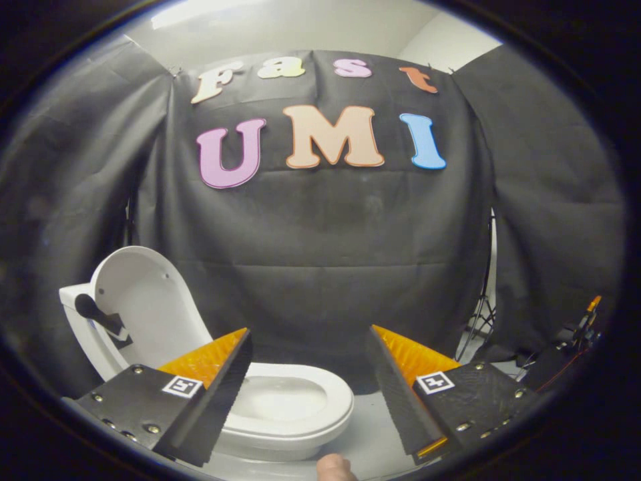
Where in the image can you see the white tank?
(79, 314)

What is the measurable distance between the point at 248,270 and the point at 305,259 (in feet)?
0.712

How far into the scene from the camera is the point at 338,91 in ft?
2.400

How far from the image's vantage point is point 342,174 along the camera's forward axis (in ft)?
2.425

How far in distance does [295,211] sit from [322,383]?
616 millimetres

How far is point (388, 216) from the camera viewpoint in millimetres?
734

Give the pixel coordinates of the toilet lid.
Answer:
(149, 304)

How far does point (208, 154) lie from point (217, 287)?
24.84 inches

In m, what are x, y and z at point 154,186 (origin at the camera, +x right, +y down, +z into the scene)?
(-0.698, -0.273, 0.708)

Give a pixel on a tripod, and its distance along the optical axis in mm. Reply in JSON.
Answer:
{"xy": [479, 314], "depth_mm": 840}

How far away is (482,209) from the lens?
0.759 m

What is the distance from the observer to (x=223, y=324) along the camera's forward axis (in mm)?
768

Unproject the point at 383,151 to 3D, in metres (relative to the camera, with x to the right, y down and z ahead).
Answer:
(0.239, -0.385, 0.738)

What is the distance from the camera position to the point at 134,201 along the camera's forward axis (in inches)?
25.39

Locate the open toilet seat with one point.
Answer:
[286,404]

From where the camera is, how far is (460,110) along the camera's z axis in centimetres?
73.8

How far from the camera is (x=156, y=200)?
71.5 centimetres
